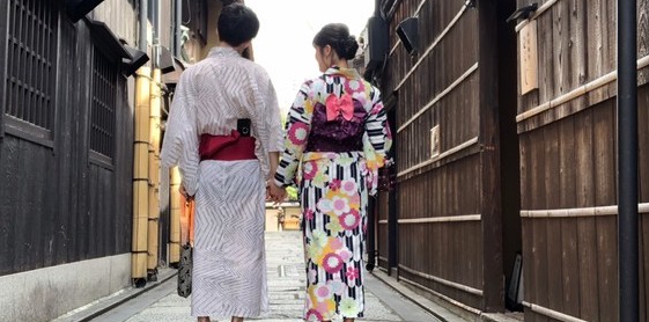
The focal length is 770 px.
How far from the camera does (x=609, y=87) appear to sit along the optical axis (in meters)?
3.71

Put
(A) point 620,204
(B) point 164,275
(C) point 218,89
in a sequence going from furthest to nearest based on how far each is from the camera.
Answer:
1. (B) point 164,275
2. (C) point 218,89
3. (A) point 620,204

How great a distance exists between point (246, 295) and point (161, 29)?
10.7 metres

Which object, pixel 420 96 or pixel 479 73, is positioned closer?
pixel 479 73

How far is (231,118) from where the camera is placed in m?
5.00

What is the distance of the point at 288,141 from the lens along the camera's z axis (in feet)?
16.7

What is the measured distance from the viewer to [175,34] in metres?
15.6

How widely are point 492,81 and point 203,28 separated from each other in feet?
59.3

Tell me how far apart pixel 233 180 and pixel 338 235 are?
79 cm

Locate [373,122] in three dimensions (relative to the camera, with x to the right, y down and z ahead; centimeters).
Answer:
(33, -26, 526)

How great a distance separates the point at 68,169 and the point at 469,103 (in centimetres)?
379

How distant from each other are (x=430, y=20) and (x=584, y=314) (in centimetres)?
538

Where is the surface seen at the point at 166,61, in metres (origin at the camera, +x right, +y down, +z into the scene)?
(-2.64, -1.65, 12.89)

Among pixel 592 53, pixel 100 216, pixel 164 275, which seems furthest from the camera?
pixel 164 275

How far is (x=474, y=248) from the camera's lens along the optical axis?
261 inches

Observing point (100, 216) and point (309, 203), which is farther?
point (100, 216)

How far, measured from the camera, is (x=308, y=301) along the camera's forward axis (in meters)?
5.11

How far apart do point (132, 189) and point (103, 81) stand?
195cm

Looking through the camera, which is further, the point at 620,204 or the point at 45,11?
the point at 45,11

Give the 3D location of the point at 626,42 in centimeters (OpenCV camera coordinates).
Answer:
(120, -47, 309)

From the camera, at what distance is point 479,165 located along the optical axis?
6431 millimetres

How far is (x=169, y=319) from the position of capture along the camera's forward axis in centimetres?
690

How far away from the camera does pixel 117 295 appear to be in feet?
29.7
